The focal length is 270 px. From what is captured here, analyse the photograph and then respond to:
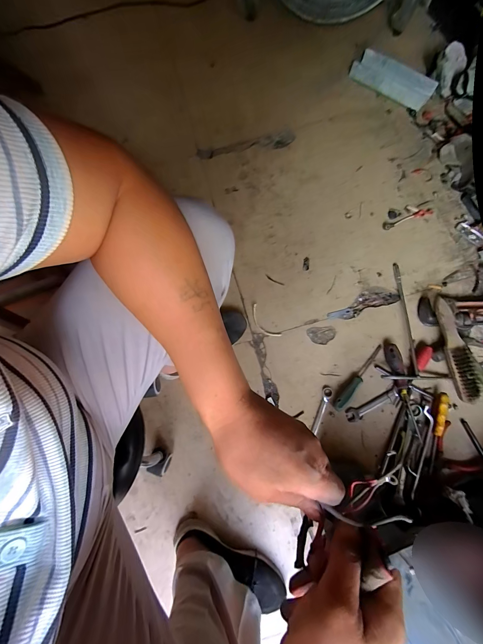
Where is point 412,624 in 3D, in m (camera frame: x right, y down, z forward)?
(0.205, 0.364, 0.323)

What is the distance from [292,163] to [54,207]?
79.5 cm

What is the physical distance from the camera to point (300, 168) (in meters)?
0.78

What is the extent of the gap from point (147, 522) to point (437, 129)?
132.7 centimetres

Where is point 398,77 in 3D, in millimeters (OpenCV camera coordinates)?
(488, -761, 836)

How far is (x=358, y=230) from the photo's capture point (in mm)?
745

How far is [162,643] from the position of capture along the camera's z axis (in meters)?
0.28

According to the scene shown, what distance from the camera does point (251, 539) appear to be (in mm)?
589

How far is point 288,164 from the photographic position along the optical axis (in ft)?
2.60

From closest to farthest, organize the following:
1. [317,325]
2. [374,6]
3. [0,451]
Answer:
1. [0,451]
2. [317,325]
3. [374,6]

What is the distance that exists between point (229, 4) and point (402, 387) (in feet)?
4.51

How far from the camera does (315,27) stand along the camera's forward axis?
909 mm

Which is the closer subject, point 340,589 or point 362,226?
point 340,589

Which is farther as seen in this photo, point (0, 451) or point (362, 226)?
point (362, 226)

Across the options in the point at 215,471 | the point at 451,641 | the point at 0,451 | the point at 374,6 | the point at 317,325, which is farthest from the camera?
the point at 374,6

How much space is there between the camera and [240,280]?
0.72m

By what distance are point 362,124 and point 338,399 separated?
820mm

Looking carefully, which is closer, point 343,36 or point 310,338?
point 310,338

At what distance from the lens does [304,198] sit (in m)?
0.76

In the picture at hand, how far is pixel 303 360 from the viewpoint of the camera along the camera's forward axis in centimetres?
67.4

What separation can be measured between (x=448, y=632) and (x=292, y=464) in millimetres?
329

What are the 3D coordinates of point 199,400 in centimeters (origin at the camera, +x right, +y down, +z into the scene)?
(-3.2, 6.0, 20.6)

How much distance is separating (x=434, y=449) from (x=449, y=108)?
3.274ft
